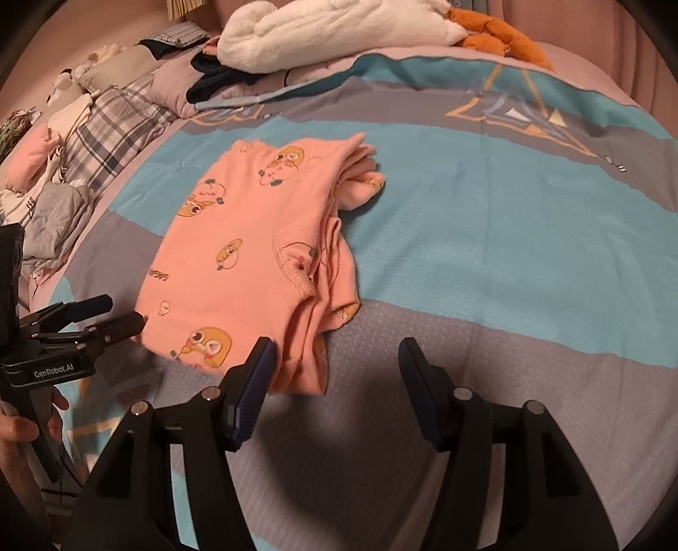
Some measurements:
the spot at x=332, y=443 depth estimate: 113 millimetres.
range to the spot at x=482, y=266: 150 millimetres.
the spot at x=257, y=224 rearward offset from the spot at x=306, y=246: 29 millimetres.
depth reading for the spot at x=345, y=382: 131 millimetres.
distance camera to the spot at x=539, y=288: 131 millimetres.
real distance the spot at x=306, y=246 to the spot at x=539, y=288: 149 millimetres.
